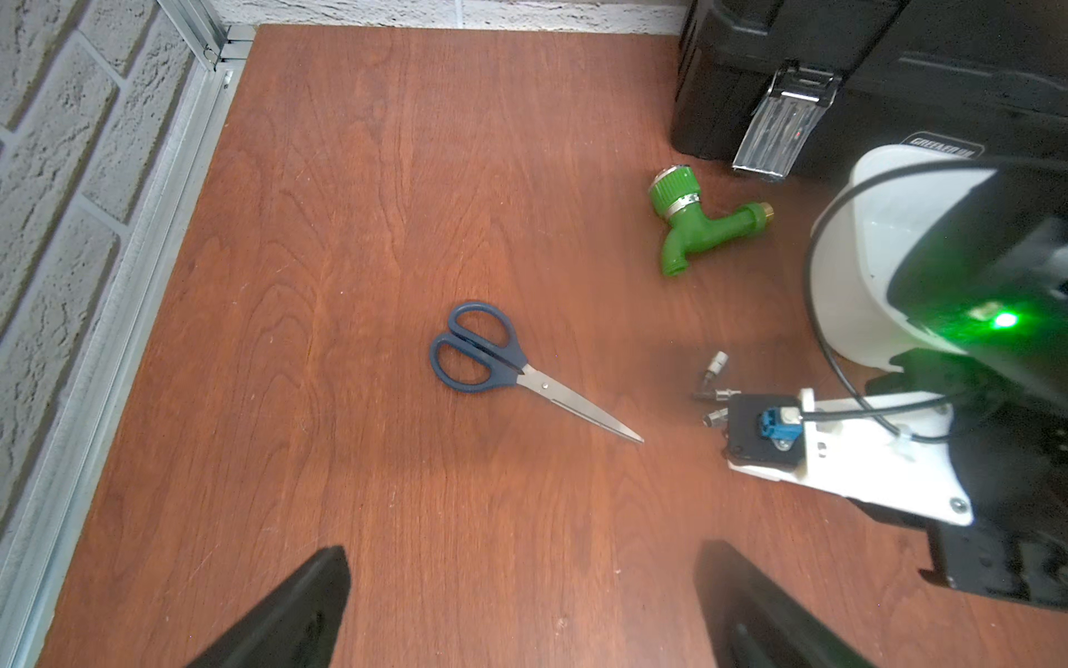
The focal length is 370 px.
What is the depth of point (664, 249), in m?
0.314
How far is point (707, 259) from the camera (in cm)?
32.6
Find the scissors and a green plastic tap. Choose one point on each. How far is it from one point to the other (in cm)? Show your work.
Scissors: at (506, 363), depth ≈ 28.2 cm
Green plastic tap: at (698, 232), depth ≈ 30.9 cm
Gap in the image plane ≈ 18.6 cm
Depth gap = 30.9 - 28.2 = 2.7 cm
Straight-line distance = sqrt(gap in the image plane^2 + depth gap^2) = sqrt(18.6^2 + 2.7^2) = 18.8 cm
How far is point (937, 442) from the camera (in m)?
0.165
